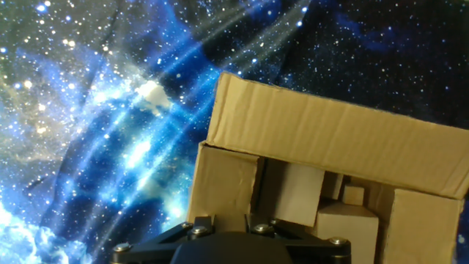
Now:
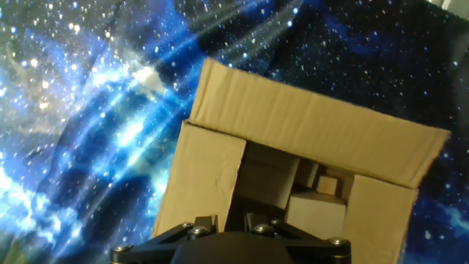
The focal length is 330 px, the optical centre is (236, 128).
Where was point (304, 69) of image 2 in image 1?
[318, 71]
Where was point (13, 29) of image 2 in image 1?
[3, 50]
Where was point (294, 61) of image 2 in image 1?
[307, 64]
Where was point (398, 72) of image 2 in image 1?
[417, 67]
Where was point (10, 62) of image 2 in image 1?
[2, 86]
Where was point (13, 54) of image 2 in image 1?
[5, 77]
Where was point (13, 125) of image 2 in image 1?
[10, 153]
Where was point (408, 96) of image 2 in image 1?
[429, 93]
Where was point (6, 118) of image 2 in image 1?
[1, 147]
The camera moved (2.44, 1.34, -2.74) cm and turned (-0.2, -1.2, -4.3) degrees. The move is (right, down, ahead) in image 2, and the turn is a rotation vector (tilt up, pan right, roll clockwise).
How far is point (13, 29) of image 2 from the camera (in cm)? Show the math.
Match in image 1: (3, 50)
Lens distortion: small
Without the rotation = (3, 50) rotated by (0.2, 1.2, 4.3) degrees = (19, 33)
Parallax in x = 19 − 13 = 6 px, too small to triangulate
Depth ≈ 42.9 cm
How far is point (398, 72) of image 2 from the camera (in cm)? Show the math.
Match in image 1: (417, 67)
Lens distortion: small
Without the rotation = (417, 67) rotated by (0.2, 1.2, 4.3) degrees = (430, 79)
Parallax in x = 430 − 398 = 32 px
Pixels from centre = 430 − 236 = 194 px
Depth = (focal length × move right − pixels from centre × move ahead) ÷ parallax = (330 × 2.44 − 194 × (-2.74)) ÷ 32 = (805.2 − (-531.56)) ÷ 32 = 1336.76 ÷ 32 = 41.8 cm
